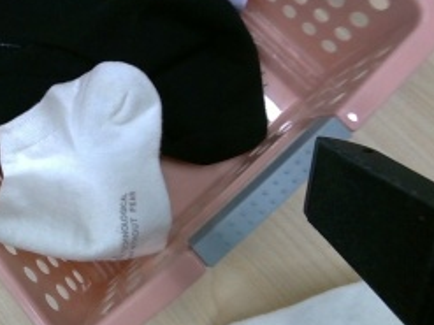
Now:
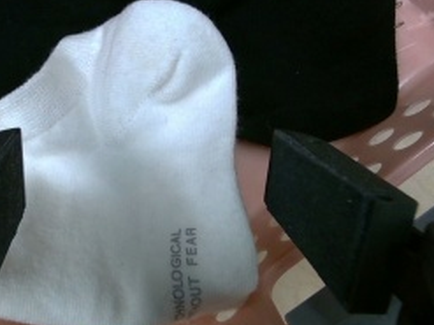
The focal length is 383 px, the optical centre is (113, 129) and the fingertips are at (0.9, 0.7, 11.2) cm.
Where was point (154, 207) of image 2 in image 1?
[111, 184]
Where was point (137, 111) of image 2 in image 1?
[101, 129]
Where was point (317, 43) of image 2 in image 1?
[216, 94]
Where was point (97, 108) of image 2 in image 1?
[75, 127]
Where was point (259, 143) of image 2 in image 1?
[182, 159]
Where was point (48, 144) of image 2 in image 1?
[43, 149]
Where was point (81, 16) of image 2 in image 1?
[65, 72]
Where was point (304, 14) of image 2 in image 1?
[208, 77]
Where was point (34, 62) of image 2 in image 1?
[32, 100]
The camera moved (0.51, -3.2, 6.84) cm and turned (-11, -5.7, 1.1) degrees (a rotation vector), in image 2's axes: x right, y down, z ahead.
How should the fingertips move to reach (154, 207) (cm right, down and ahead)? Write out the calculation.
Same point in image 1: (111, 184)
Lens distortion: small
With the camera's turn undone = (111, 184) rotated by (11, 5.7, -1.1) degrees = (150, 110)
Shift in y = 110 − 207 = -97 px
Pixels from centre = 110 − 129 = -19 px
Depth = (focal length × move down − pixels from centre × move ahead) ÷ shift = (383 × (-3.2) − (-19) × 6.84) ÷ (-97) = (-1225.6 − (-129.96)) ÷ (-97) = -1095.64 ÷ (-97) = 11.3 cm
Right of the camera = (x − centre x) × depth ÷ focal length = (154 − 113) × 11.3 ÷ 383 = 1.2 cm
Down from the camera = (y − centre y) × depth ÷ focal length = (207 − 129) × 11.3 ÷ 383 = 2.3 cm
From the fingertips = (right, down, depth) − fingertips = (1.2, 2.3, 11.3) − (0.9, 0.7, 11.2) = (0.3, 1.6, 0.1) cm
Between the fingers? maybe
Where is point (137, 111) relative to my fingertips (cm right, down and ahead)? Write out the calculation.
Same point in image 1: (101, 129)
Lens distortion: small
With the camera's turn undone = (101, 129) rotated by (11, 5.7, -1.1) degrees = (139, 54)
Shift in y = 54 − 111 = -57 px
Pixels from centre = 54 − 129 = -75 px
Depth = (focal length × move down − pixels from centre × move ahead) ÷ shift = (383 × (-3.2) − (-75) × 6.84) ÷ (-57) = (-1225.6 − (-513)) ÷ (-57) = -712.6 ÷ (-57) = 12.5 cm
Right of the camera = (x − centre x) × depth ÷ focal length = (137 − 113) × 12.5 ÷ 383 = 0.8 cm
Down from the camera = (y − centre y) × depth ÷ focal length = (111 − 129) × 12.5 ÷ 383 = -0.6 cm
From the fingertips = (right, down, depth) − fingertips = (0.8, -0.6, 12.5) − (0.9, 0.7, 11.2) = (-0.1, -1.3, 1.3) cm
Between the fingers? no
